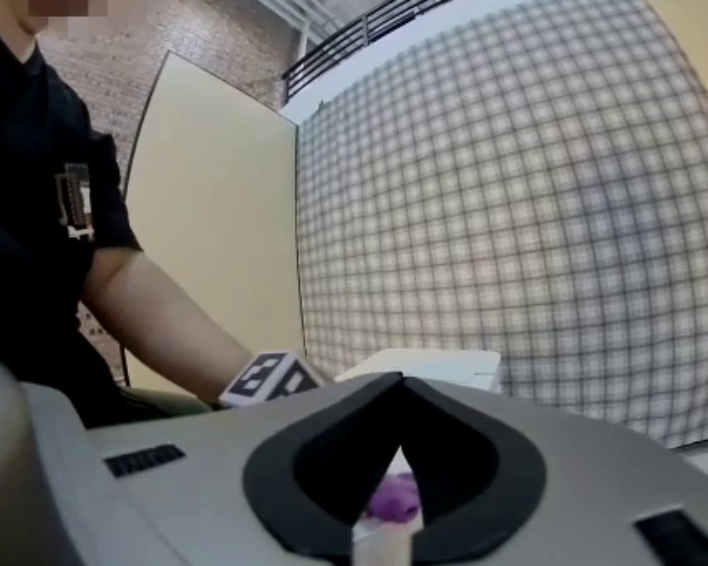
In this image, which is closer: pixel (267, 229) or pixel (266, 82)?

pixel (267, 229)

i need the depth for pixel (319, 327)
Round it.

approx. 1.3 m

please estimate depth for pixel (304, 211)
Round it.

approx. 1.4 m

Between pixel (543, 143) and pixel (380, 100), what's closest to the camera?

pixel (543, 143)

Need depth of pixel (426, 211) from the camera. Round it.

approx. 0.9 m

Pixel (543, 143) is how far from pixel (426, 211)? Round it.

approx. 0.5 m

